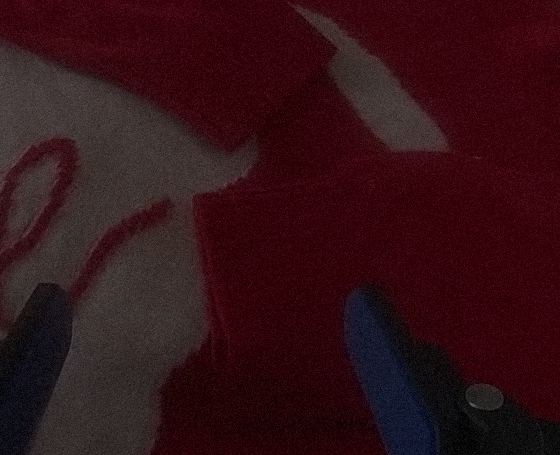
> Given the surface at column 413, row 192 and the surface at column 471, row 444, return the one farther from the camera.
the surface at column 413, row 192
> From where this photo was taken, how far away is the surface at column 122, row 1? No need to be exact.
~16 centimetres
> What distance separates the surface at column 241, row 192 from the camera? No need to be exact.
~14 centimetres
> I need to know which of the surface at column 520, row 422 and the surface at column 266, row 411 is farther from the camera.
the surface at column 266, row 411
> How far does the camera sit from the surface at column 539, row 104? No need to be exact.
~20 centimetres
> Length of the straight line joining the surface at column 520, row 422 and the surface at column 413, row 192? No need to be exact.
~9 centimetres
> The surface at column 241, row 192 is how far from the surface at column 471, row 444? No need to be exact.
~9 centimetres
